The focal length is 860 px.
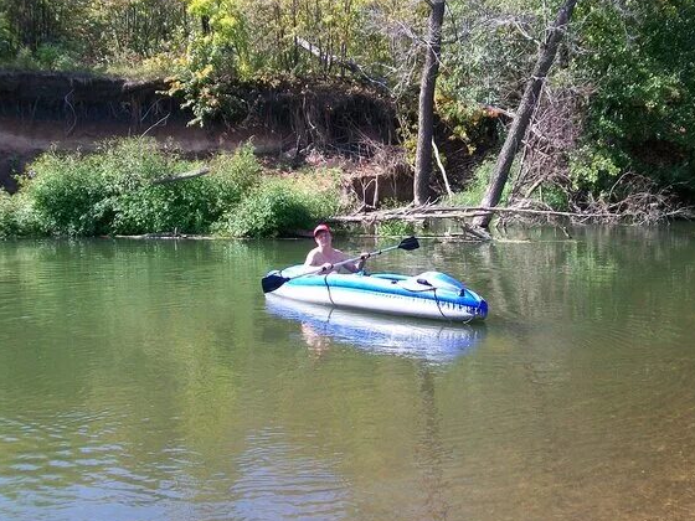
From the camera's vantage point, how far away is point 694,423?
692 cm

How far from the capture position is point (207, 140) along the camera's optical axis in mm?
25915

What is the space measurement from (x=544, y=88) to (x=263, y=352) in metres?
13.3

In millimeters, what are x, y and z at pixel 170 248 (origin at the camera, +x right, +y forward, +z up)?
(-3606, 17705, 246)

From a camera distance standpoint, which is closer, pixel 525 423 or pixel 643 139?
pixel 525 423

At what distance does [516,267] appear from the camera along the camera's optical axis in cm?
1536

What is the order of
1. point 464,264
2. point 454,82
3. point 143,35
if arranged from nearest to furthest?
point 464,264 → point 454,82 → point 143,35

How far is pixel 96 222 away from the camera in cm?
1939

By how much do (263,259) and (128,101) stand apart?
1183 centimetres

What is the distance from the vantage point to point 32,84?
24.6 metres

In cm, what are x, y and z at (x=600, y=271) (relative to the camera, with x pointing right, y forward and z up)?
(446, 1492, -19)

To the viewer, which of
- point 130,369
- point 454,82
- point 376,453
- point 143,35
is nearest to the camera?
point 376,453

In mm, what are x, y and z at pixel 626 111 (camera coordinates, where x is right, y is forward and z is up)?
(7298, 21951, 3916)

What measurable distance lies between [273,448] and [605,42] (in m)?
16.9

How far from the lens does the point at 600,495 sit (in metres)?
5.55

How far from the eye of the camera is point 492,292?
42.0 ft

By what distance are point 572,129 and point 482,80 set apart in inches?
105

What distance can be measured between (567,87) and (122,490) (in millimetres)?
17525

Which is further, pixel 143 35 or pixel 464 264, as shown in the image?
pixel 143 35

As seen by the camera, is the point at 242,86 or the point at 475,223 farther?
the point at 242,86

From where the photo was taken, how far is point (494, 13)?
67.3ft

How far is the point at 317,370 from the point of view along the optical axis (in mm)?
8629

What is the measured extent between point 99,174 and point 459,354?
12.5m
